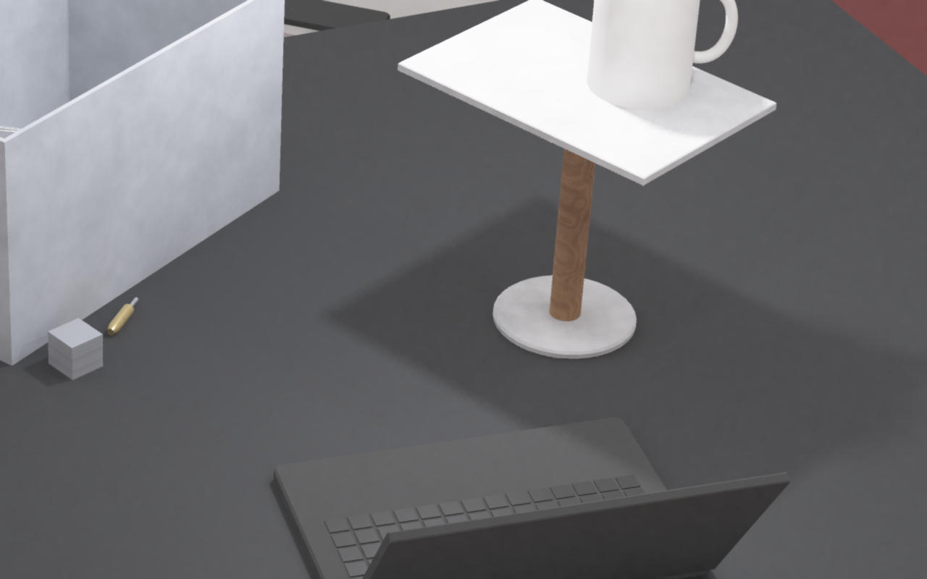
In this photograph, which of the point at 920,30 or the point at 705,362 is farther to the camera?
the point at 920,30

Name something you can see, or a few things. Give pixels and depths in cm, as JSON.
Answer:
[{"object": "plug", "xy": [122, 318], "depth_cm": 247.0}]

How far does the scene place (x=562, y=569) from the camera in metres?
2.13

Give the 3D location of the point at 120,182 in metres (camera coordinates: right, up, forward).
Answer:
(-0.299, 0.094, 2.458)

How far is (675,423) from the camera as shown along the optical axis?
2.40 m

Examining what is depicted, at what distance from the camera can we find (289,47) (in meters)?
2.93

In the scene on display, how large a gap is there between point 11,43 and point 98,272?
319 millimetres

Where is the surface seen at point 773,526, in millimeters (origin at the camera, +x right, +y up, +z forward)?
(252, -192, 2287)

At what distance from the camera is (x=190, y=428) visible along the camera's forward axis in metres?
2.35

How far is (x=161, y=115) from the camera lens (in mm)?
2475

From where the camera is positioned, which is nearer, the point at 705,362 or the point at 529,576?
the point at 529,576

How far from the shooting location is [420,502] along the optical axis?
2.27m

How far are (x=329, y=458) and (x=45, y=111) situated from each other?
0.63 metres

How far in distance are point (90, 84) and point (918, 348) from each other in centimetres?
84.8

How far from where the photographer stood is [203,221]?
8.507ft

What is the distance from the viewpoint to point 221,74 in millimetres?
2534

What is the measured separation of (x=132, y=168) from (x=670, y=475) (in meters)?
0.54
